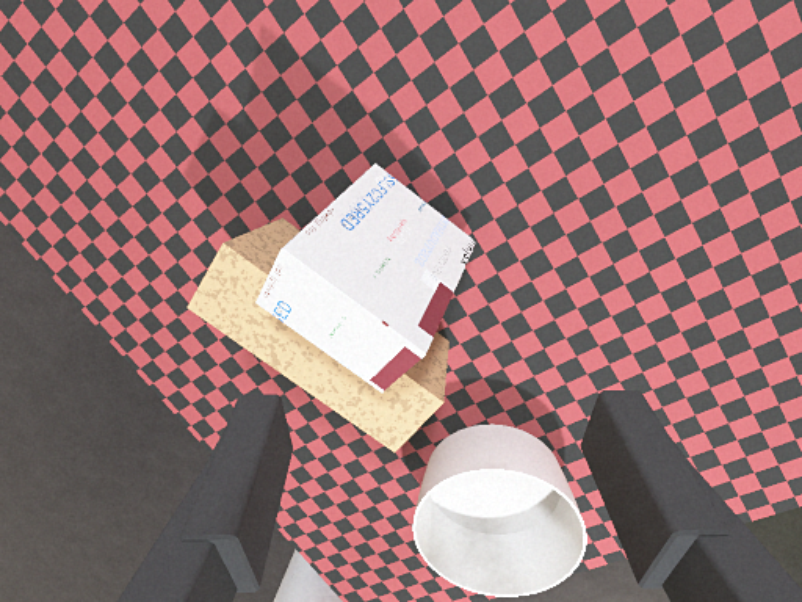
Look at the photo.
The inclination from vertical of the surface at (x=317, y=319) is 68°.
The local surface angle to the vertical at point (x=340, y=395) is 90°.
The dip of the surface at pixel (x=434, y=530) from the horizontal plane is 84°.
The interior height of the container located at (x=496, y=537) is 4.3 cm.
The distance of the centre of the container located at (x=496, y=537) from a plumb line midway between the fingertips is 17.3 cm.
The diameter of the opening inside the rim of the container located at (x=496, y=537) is 10.2 cm.
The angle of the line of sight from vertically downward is 22°.
